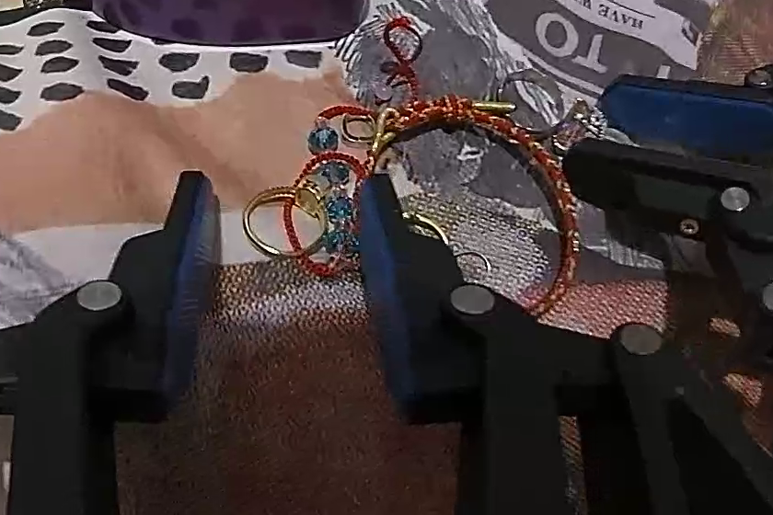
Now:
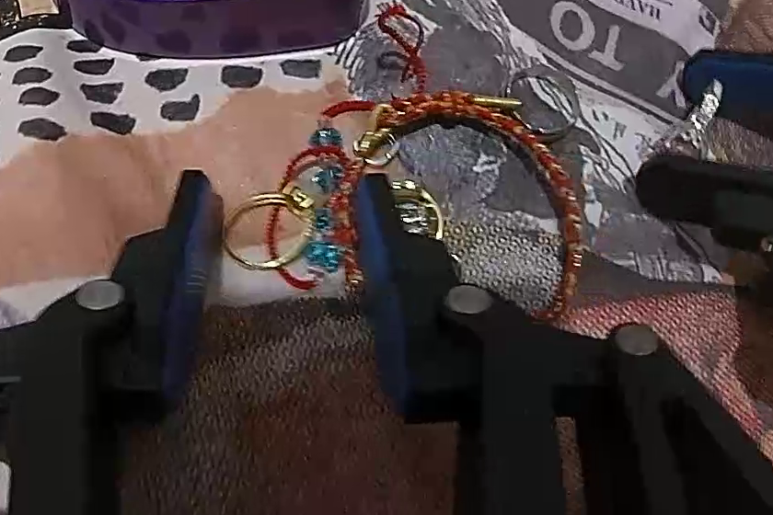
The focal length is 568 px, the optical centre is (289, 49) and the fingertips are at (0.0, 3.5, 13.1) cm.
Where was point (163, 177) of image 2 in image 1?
[172, 145]
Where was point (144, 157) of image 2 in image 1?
[155, 123]
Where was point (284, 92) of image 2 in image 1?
[287, 78]
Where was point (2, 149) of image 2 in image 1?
[25, 113]
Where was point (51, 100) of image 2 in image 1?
[71, 67]
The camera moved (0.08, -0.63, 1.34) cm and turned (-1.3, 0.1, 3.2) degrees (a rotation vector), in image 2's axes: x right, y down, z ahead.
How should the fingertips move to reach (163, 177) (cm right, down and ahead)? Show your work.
Match in image 1: (172, 145)
Lens distortion: small
Corrected for the turn = (172, 145) rotated by (1.3, -0.1, -3.2) degrees = (177, 138)
Shift in y = 138 - 177 = -39 px
Pixels from centre = 138 - 49 = 89 px
Depth = (focal length * move down - pixels from centre * move ahead) / shift = (568 * (-0.63) - 89 * 1.34) / (-39) = (-357.84 - 119.26) / (-39) = -477.1 / (-39) = 12.2 cm
Right of the camera = (x - centre x) * depth / focal length = (163 - 289) * 12.2 / 568 = -2.7 cm
Down from the camera = (y - centre y) * depth / focal length = (177 - 49) * 12.2 / 568 = 2.7 cm
Offset = (right, down, depth) - fingertips = (-2.7, 2.7, 12.2) - (0.0, 3.5, 13.1) = (-2.7, -0.8, -0.9) cm
Would closing now pinch that exact spot? maybe
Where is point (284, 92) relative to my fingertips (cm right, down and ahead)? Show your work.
Match in image 1: (287, 78)
Lens distortion: small
Corrected for the turn = (287, 78) rotated by (1.3, -0.1, -3.2) degrees = (287, 65)
Shift in y = 65 - 92 = -27 px
Pixels from centre = 65 - 49 = 16 px
Depth = (focal length * move down - pixels from centre * move ahead) / shift = (568 * (-0.63) - 16 * 1.34) / (-27) = (-357.84 - 21.44) / (-27) = -379.28 / (-27) = 14.0 cm
Right of the camera = (x - centre x) * depth / focal length = (284 - 289) * 14.0 / 568 = -0.1 cm
Down from the camera = (y - centre y) * depth / focal length = (92 - 49) * 14.0 / 568 = 1.1 cm
Offset = (right, down, depth) - fingertips = (-0.1, 1.1, 14.0) - (0.0, 3.5, 13.1) = (-0.1, -2.4, 0.9) cm
Would closing now pinch that exact spot? no
